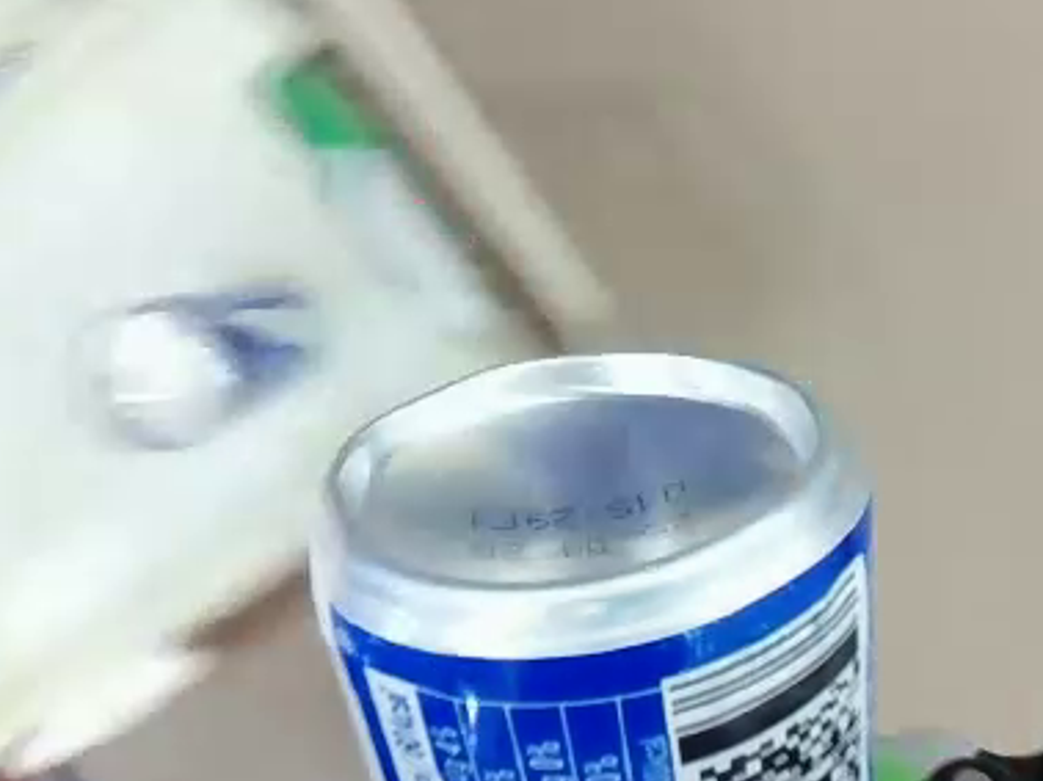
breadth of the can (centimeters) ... 6.3
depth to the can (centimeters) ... 44.3
